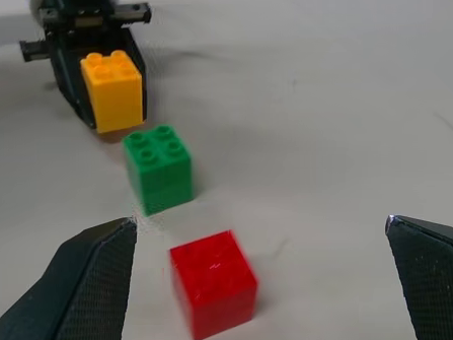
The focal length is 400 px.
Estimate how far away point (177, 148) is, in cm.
21.0
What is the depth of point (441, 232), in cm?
8.2
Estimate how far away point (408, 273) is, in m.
0.09
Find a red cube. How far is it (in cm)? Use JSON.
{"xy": [214, 280], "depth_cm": 15.9}
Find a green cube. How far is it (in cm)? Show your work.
Pixel: (160, 171)
Endpoints: (150, 131), (170, 207)
Span in the image = √((170 − 150)² + (207 − 131)²) = 79 px
Actual span ≈ 4.4 cm
Depth = focal length × actual span / span in the image = 400 × 4.4 / 79 = 22.3 cm
